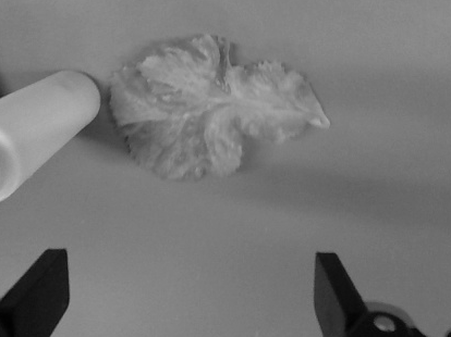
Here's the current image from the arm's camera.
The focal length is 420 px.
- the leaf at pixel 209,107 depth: 0.32 m.
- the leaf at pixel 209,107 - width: 0.14 m.
